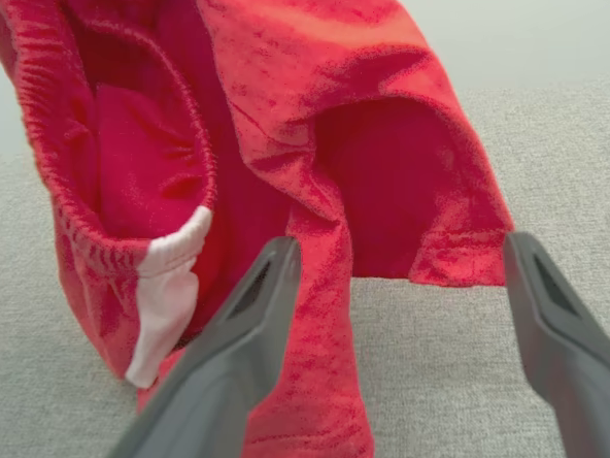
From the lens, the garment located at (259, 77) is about 5.3in away.
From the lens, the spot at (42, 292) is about 11.9in away.
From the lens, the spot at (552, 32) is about 24.8in away.
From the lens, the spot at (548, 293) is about 3.3in away.
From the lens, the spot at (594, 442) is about 2.5in away.
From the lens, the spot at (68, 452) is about 8.6in away.
